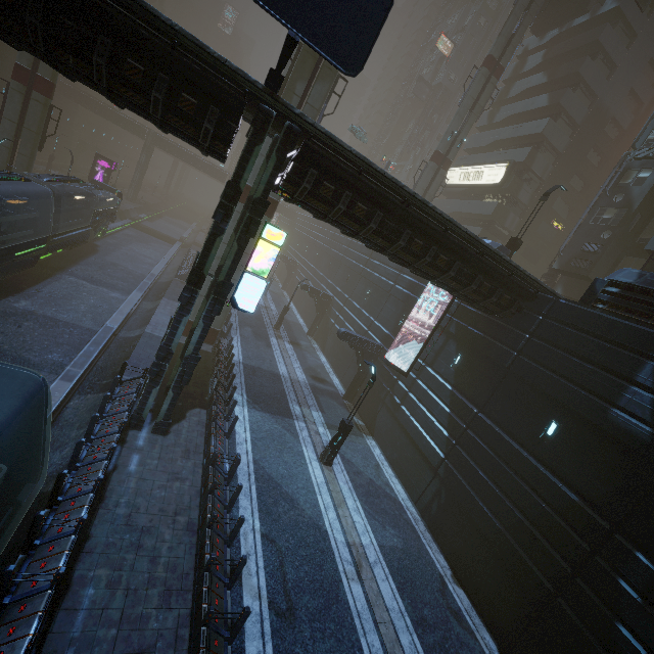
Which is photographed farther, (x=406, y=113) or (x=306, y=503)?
(x=406, y=113)

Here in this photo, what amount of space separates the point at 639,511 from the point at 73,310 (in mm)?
27300

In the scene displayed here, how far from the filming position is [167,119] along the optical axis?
9086mm

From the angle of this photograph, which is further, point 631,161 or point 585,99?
point 585,99

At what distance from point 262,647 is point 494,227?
130 feet

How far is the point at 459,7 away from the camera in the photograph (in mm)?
67000

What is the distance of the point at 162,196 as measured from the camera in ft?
253

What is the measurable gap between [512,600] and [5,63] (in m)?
63.9

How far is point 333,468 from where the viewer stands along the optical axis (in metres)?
16.2

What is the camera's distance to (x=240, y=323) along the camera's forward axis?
1115 inches

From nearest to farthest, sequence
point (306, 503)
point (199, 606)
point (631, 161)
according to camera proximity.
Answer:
1. point (199, 606)
2. point (306, 503)
3. point (631, 161)

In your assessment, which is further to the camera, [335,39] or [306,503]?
[306,503]

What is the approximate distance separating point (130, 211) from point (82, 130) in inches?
1028

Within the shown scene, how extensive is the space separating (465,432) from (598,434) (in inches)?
203

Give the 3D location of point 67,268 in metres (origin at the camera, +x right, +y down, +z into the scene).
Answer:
(-19.30, -4.38, 24.36)

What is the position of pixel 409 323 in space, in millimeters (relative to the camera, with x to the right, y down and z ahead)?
(5487, -239, 21812)

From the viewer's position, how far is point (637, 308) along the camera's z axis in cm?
1176

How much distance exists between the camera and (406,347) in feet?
70.1

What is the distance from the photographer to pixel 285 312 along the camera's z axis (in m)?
31.1

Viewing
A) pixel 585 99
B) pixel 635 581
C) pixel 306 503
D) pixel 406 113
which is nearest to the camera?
pixel 635 581

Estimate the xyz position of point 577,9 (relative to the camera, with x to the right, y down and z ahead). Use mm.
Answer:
(24742, -31293, 32250)

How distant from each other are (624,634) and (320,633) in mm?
8391

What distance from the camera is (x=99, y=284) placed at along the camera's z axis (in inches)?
963
